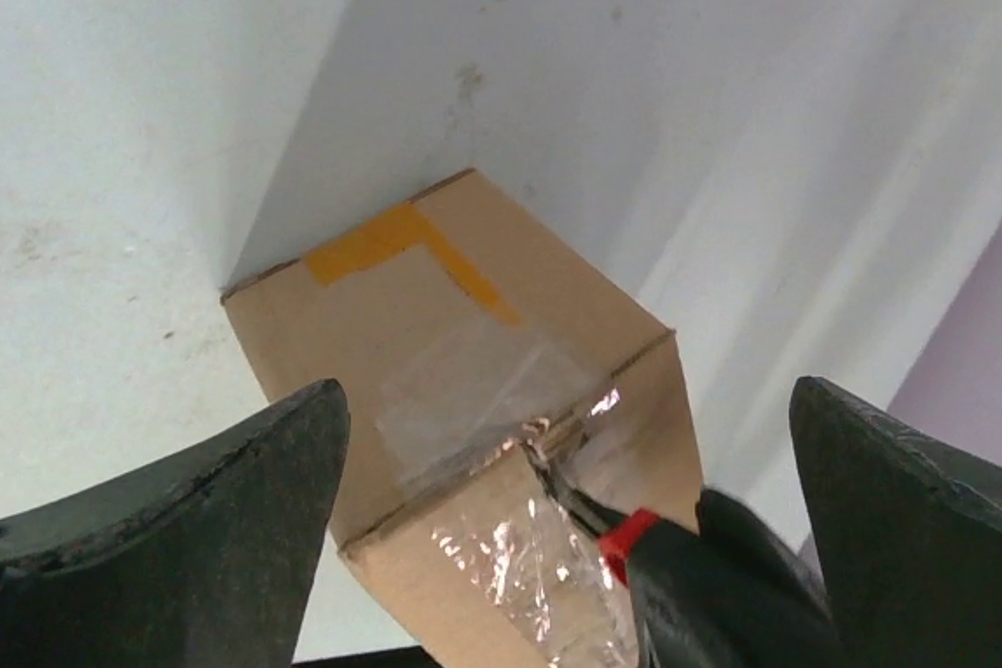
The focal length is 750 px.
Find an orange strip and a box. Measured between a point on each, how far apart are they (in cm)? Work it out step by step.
Orange strip: pixel (397, 229), depth ≈ 25.4 cm
Box: pixel (500, 360), depth ≈ 19.8 cm
Offset in the image plane ≈ 5.7 cm
Depth offset = 25.4 - 19.8 = 5.6 cm
Distance = √(offset in the image plane² + depth offset²) = √(5.7² + 5.6²) = 8.0 cm
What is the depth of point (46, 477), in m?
0.234
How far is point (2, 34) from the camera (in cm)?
17.9
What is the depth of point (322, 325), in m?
0.224
